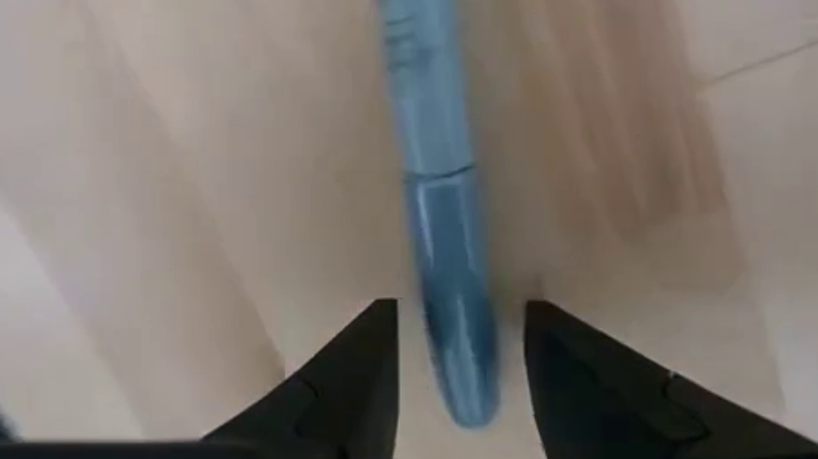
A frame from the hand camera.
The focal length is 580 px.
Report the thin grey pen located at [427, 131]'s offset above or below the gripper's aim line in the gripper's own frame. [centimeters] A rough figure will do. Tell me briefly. 4 cm up in the tool frame.
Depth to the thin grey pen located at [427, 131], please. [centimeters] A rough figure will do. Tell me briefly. 10 cm.
